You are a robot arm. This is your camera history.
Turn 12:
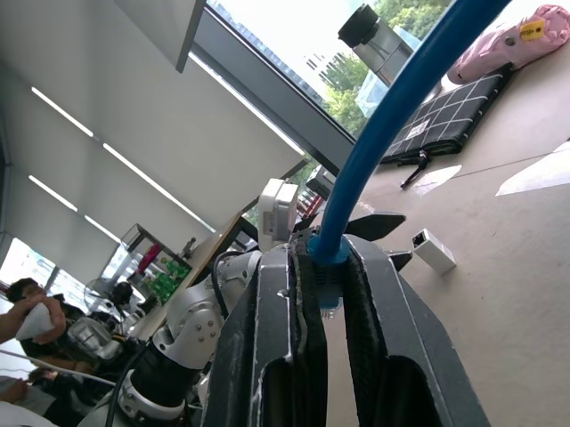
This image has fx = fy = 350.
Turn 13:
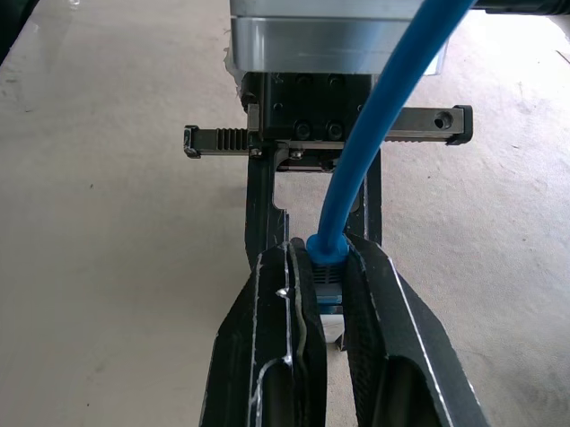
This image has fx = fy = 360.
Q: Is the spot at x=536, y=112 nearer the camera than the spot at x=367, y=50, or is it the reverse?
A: The spot at x=367, y=50.
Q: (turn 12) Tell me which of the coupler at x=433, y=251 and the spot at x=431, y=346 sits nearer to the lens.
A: The spot at x=431, y=346.
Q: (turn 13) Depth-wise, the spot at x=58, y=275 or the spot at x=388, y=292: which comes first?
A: The spot at x=388, y=292.
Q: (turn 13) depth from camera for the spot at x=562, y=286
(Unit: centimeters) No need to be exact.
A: 15 cm.
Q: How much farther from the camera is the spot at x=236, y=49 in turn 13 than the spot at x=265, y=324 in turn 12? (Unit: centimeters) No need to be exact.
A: 2 cm.
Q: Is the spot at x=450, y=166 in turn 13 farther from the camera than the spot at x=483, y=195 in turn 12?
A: No.
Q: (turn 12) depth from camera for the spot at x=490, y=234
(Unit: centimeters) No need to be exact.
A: 29 cm.
